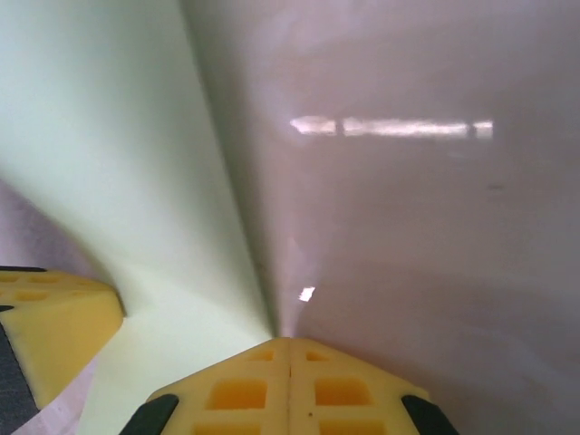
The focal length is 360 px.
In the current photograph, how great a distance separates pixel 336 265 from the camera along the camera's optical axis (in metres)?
0.079

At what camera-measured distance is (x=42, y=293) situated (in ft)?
0.396

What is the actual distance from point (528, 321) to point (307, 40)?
6.4 cm

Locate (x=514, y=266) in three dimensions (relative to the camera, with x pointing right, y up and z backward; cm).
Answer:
(3.8, -0.8, -6.0)

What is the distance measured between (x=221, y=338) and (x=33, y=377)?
0.181 feet

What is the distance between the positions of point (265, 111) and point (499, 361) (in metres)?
0.068

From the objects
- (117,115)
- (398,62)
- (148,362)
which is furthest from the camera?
(148,362)

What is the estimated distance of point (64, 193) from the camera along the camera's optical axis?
0.453 ft

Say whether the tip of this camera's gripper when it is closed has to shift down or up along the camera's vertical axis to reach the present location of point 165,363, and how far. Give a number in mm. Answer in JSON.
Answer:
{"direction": "down", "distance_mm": 19}

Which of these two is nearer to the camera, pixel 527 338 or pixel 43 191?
pixel 527 338

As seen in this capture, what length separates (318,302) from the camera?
0.085m

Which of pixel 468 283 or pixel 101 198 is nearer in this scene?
pixel 468 283

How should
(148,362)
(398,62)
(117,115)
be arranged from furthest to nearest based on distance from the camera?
(148,362) → (117,115) → (398,62)

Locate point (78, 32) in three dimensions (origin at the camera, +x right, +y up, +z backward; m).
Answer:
(-0.062, 0.056, -0.104)

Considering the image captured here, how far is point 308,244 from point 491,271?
0.037 meters

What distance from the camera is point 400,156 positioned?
2.54 inches

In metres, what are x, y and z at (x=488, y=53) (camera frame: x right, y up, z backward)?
(0.030, 0.025, -0.053)

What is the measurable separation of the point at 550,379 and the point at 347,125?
58 millimetres

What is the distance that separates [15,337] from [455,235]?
117mm

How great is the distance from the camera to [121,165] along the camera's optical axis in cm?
11.2

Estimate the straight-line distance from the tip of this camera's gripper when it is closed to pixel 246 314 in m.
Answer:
0.017

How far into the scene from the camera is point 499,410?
0.224ft

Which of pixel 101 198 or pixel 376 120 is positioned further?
pixel 101 198

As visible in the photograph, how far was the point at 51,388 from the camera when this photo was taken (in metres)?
0.106

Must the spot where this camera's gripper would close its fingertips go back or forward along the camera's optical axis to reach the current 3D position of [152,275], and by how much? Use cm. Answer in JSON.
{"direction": "forward", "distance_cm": 2.7}

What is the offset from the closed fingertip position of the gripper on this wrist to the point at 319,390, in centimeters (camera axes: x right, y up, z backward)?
(0.5, 0.2, 2.3)

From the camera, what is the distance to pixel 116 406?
173 millimetres
